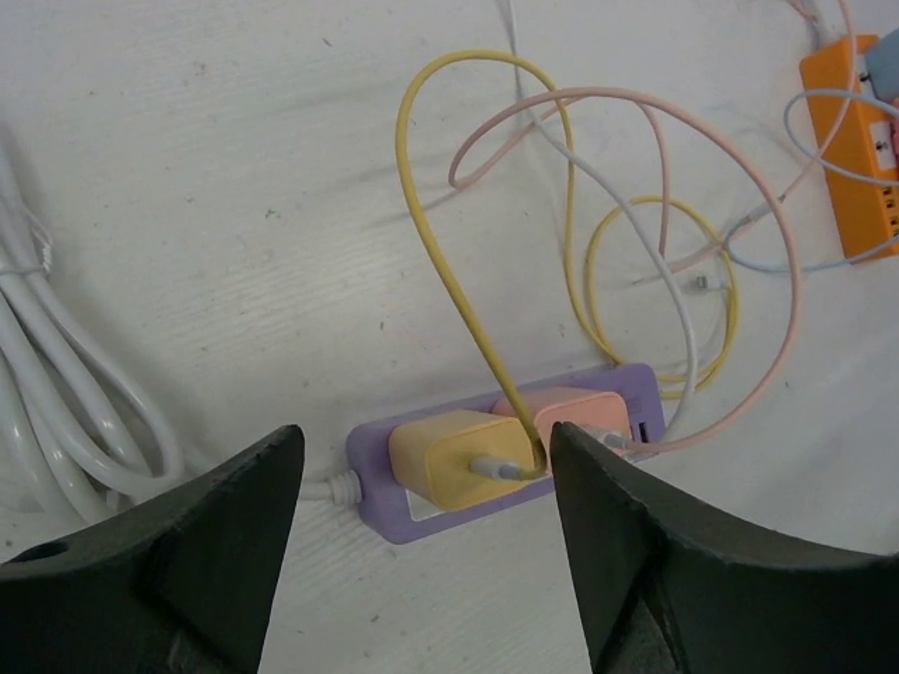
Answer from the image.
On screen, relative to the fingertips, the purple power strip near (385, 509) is lower.
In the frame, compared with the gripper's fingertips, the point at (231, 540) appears lower.
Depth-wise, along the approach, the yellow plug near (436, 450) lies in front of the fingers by 1.7 centimeters.
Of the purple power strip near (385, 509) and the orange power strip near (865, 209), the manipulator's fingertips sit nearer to the purple power strip.
